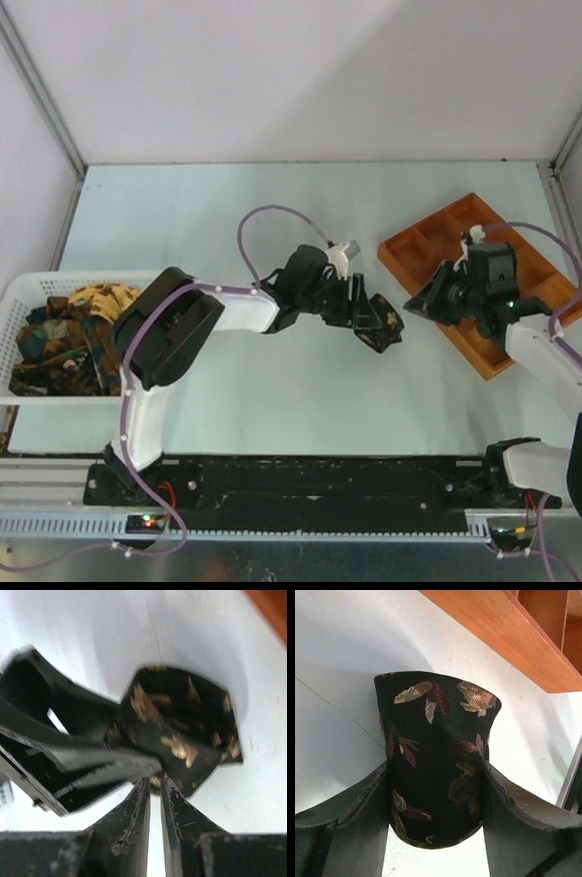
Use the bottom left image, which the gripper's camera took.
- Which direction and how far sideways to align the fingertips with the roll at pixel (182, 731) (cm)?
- 1.9 cm to the right
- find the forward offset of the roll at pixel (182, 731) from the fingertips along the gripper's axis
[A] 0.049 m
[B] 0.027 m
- [A] 0.049 m
